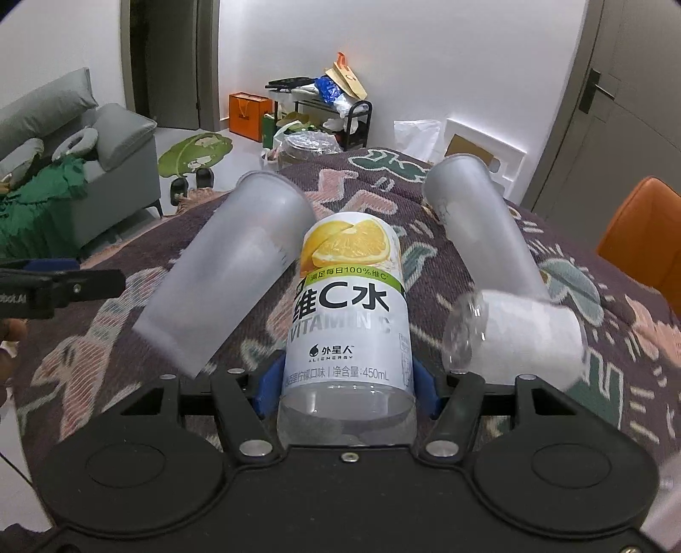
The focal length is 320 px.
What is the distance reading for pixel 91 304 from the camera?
0.738ft

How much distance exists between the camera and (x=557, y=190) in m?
1.318

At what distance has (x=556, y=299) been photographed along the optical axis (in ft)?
0.993

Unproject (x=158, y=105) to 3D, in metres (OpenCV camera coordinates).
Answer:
(-1.849, -1.721, 2.323)

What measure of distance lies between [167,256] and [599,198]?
173.8 centimetres

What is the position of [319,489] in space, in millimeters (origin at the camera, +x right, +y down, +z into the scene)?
(-5, 36, 46)

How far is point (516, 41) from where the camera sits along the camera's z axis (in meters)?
1.017

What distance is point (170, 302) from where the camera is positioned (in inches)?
7.11

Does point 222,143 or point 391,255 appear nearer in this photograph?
point 391,255

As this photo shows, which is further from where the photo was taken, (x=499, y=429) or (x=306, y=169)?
(x=306, y=169)

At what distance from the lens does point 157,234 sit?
0.299m

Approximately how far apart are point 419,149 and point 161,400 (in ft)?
5.349

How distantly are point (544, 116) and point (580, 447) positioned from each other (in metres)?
1.658

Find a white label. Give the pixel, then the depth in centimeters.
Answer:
(519, 336), 18.5 centimeters

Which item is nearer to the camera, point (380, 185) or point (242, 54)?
point (380, 185)

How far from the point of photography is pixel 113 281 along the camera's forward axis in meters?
0.159

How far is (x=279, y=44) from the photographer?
173.7 centimetres

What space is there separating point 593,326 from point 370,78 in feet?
5.939
